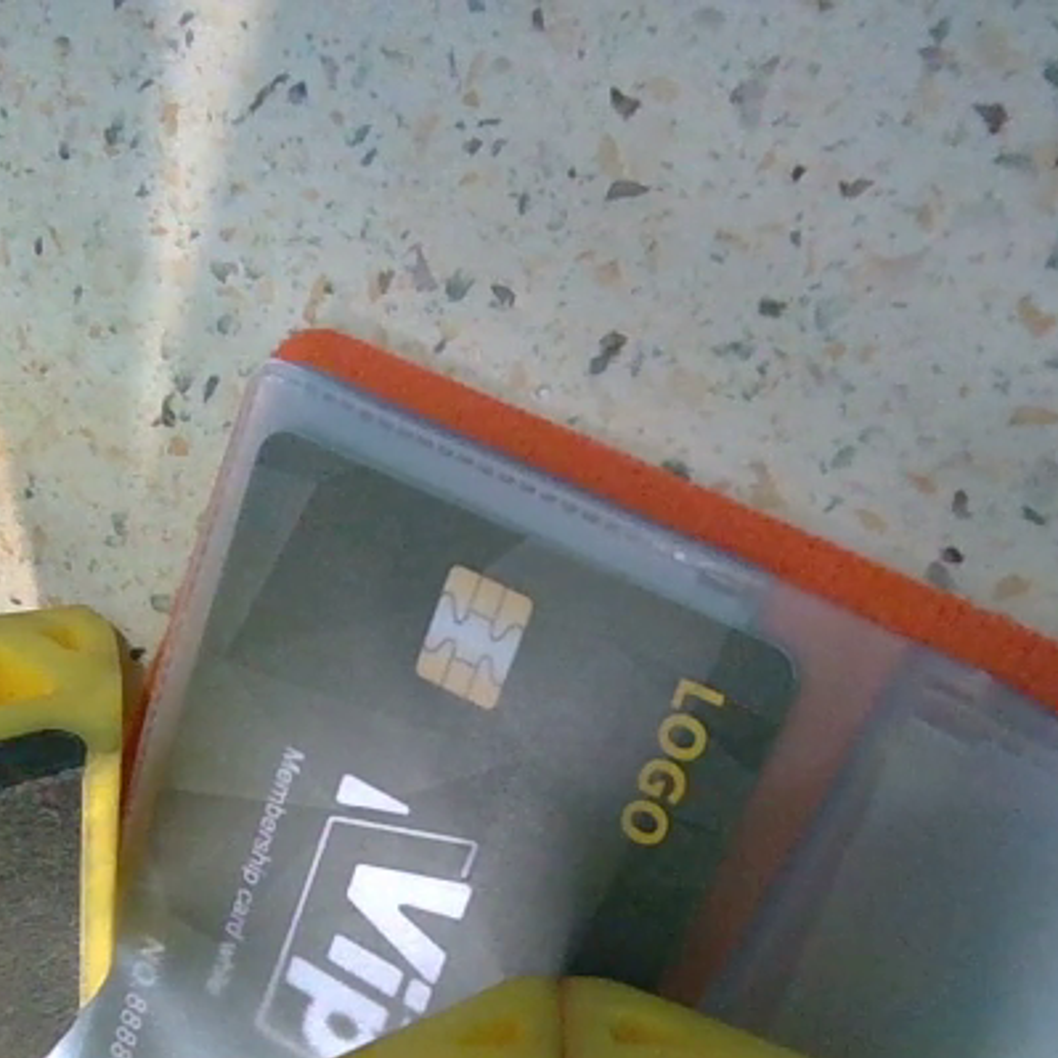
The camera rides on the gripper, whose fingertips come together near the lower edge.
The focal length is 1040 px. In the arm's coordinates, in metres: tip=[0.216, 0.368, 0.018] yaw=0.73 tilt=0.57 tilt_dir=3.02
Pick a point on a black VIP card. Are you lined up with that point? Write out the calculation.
Black VIP card: pixel (468, 757)
Spot straight below the gripper: (581, 1016)
Error right in the picture ~ -0.011 m
Error up in the picture ~ 0.025 m
Picture right, in the arm's axes = (cos(yaw), sin(yaw)) = (cos(0.73), sin(0.73)) = (0.745, 0.667)
Picture up, in the arm's axes = (-sin(yaw), cos(yaw)) = (-0.667, 0.745)
Move = error right * picture right + error up * picture up = -0.011 * (0.745, 0.667) + 0.025 * (-0.667, 0.745) = (-0.025, 0.011) m
Goal = tip + move = (0.216, 0.368) + (-0.025, 0.011) = (0.191, 0.379) m
Distance to move = sqrt((-0.025)**2 + 0.011**2) = 0.027 m
Lined up (within 0.02 m)? 0.027 >= 0.02, so no
